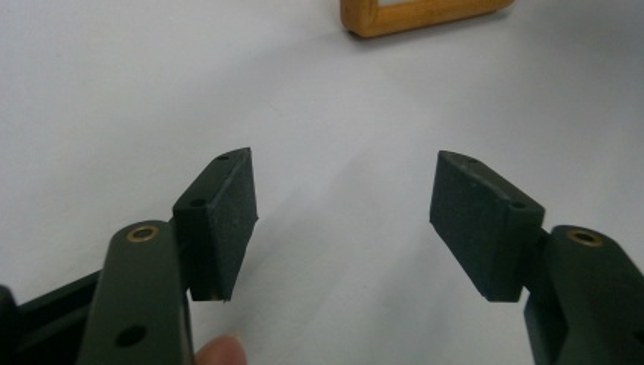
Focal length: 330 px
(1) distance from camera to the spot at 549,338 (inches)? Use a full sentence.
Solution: Seen from the camera, the spot at 549,338 lies at a depth of 2.4 in.
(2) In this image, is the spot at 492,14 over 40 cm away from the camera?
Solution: No
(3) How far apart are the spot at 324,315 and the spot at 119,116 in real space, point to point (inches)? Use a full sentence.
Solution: Measured in 3D, the distance from the spot at 324,315 to the spot at 119,116 is 4.7 in.
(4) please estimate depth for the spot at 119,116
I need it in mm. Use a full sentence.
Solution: The distance from the camera to the spot at 119,116 is 142 mm.
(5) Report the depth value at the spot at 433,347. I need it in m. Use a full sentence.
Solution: The spot at 433,347 is at a depth of 0.114 m.
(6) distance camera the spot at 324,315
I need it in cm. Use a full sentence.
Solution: The range from the camera to the spot at 324,315 is 11.5 cm.
